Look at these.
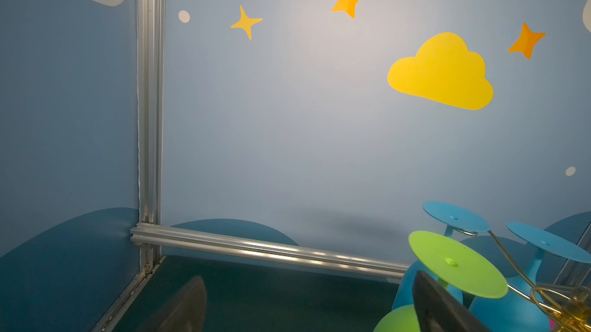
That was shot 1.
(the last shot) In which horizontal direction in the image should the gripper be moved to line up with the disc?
right
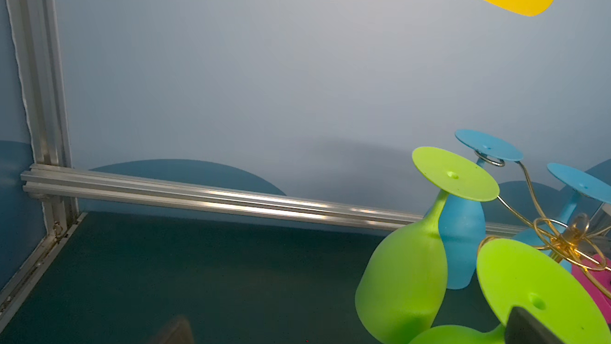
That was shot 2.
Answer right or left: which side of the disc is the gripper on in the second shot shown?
left
